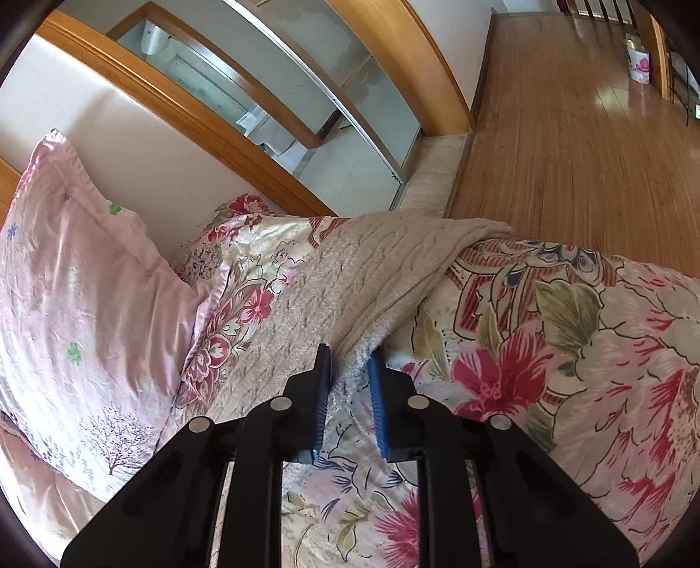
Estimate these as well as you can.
> What's the camera depth reading for the spot at (480, 311)? Tell me briefly.
It's 0.10 meters away.
> Locate the floral bedspread with one point. (Use "N/A" if it's out of view.)
(569, 350)
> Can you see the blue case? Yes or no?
no
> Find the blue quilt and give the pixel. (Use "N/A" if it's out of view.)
N/A
